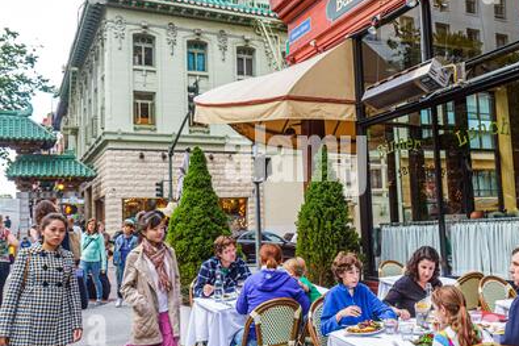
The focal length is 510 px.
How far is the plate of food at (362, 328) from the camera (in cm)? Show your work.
Opposite edges: (345, 331), (383, 326)
Physical size ~ 28.3 cm
Apparent size = sqrt((383 - 345)**2 + (331 - 326)**2) = 38 px
Depth = focal length * physical size / apparent size = 510 * 28.3 / 38 = 379.8 cm
